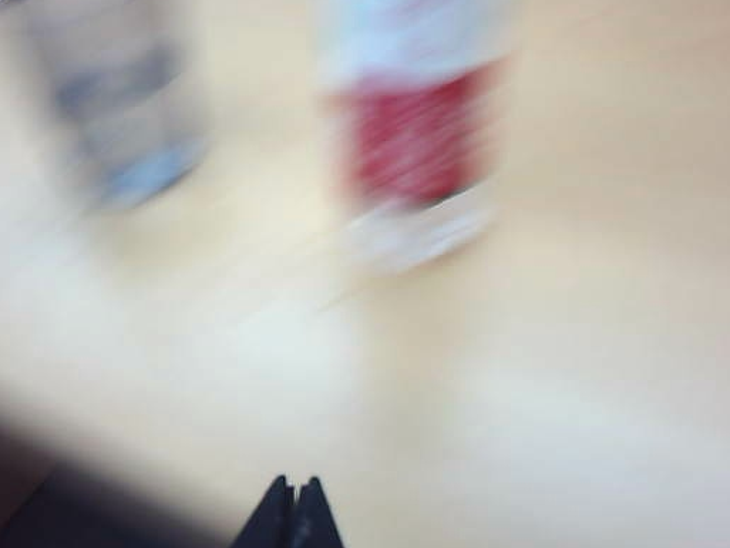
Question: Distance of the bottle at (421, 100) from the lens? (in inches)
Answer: 9.3 in.

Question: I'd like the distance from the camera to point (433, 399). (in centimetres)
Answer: 23.7 cm.

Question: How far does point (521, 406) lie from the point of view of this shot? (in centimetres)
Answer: 23.1 cm.

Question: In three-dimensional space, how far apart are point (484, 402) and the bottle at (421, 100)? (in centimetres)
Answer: 11.2 cm.

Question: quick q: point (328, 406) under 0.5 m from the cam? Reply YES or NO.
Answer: YES.

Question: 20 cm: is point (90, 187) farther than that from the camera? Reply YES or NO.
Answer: YES.

